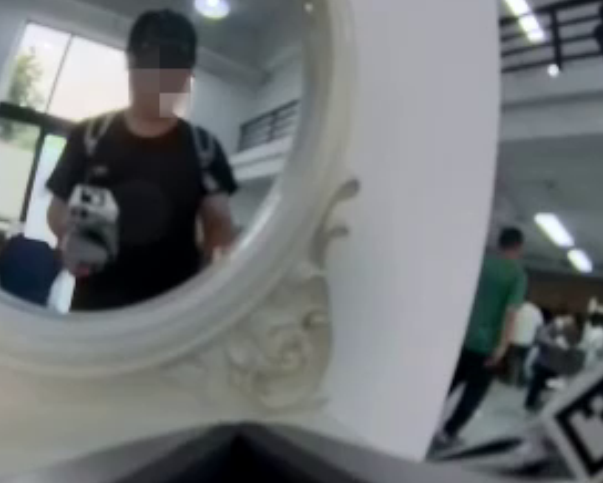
<question>Looking at this photo, what's the depth of the spot at pixel (406, 156)?</question>
<answer>about 0.56 m</answer>
<question>Looking at this photo, what's the depth of the spot at pixel (446, 118)?</question>
<answer>about 0.64 m</answer>
<question>Looking at this photo, what's the depth of the spot at pixel (413, 353)?</question>
<answer>about 0.64 m</answer>
<question>Looking at this photo, what's the depth of the spot at pixel (240, 23)?</question>
<answer>about 0.36 m</answer>
<question>Looking at this photo, what's the depth of the spot at pixel (315, 114)?</question>
<answer>about 0.39 m</answer>
